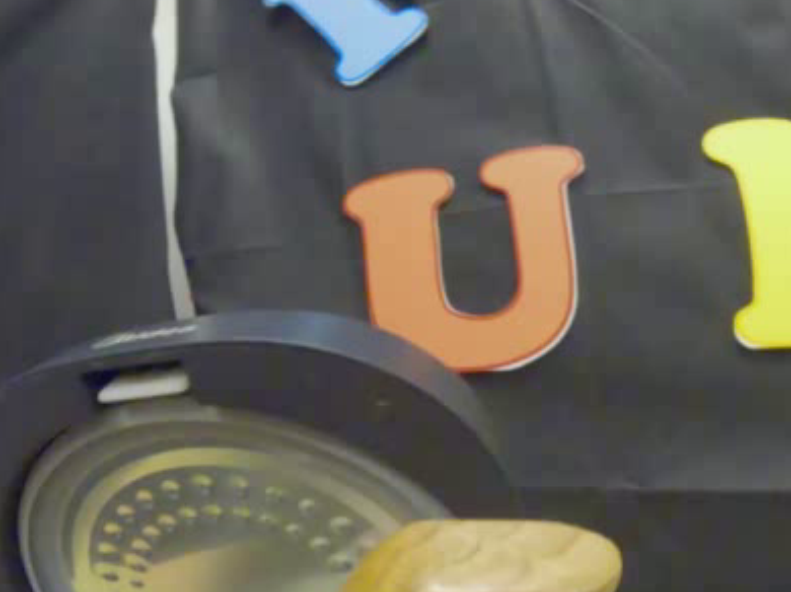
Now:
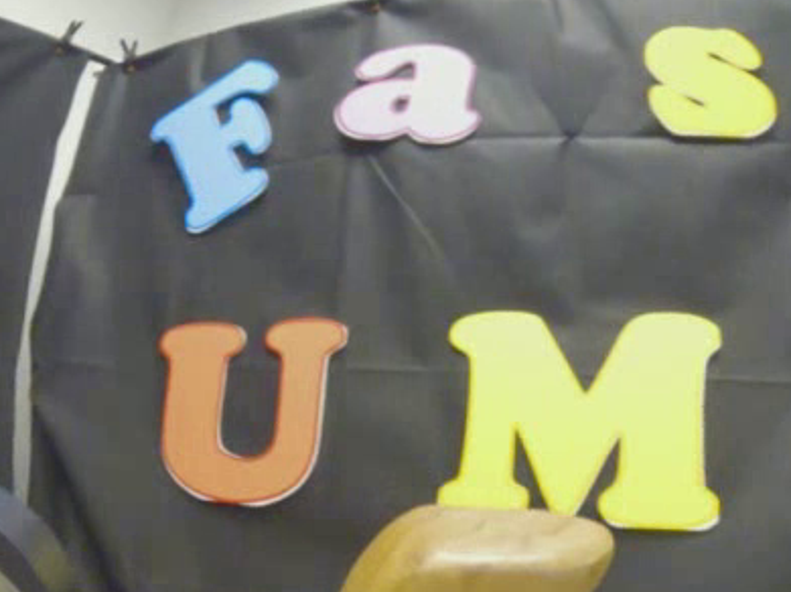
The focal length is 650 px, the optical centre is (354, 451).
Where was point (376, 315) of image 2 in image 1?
[610, 134]
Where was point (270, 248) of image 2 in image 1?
[454, 85]
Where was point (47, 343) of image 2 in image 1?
[200, 236]
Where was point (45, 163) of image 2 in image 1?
[145, 55]
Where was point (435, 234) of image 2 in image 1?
[650, 47]
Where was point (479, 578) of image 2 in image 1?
moved
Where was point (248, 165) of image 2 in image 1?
[397, 8]
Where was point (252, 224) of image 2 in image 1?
[422, 64]
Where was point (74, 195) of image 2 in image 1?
[189, 80]
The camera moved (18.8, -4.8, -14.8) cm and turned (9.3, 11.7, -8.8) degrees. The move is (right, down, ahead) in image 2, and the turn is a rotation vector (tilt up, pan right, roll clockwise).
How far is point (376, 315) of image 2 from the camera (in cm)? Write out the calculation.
Same point in image 1: (610, 134)
Lens distortion: too large to triangulate
Estimated depth ≈ 90.7 cm
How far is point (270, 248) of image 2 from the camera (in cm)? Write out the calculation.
Same point in image 1: (454, 85)
Lens distortion: too large to triangulate
Estimated depth ≈ 98.1 cm
